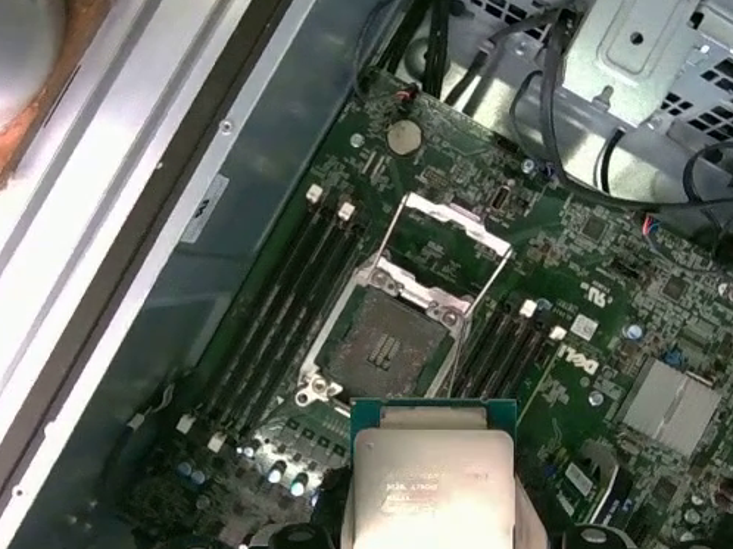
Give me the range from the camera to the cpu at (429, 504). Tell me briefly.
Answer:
About 0.154 meters from the camera.
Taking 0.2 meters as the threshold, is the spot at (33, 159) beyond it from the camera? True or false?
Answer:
True.
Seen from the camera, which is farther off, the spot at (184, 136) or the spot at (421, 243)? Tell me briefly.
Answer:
Probably the spot at (421, 243).
